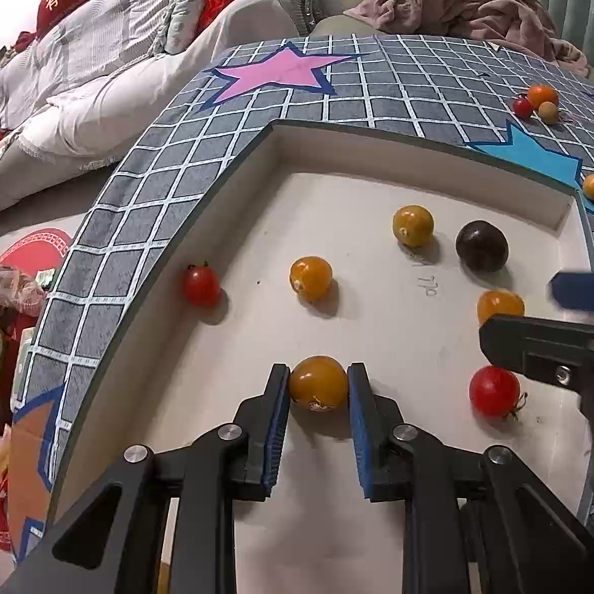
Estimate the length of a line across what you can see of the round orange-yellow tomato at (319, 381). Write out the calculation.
Physical size: about 2.1 cm
Endpoints: (319, 355), (319, 412)
Size in pixels = 412 - 355 = 57 px
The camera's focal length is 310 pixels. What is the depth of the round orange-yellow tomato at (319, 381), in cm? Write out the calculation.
Distance = focal length * physical size / size in pixels = 310 * 2.1 / 57 = 11.4 cm
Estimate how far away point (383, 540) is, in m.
0.10
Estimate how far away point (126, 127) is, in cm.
83.1
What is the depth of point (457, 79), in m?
0.29
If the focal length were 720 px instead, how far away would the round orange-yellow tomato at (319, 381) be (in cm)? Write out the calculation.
Distance = focal length * physical size / size in pixels = 720 * 2.1 / 57 = 26.5 cm
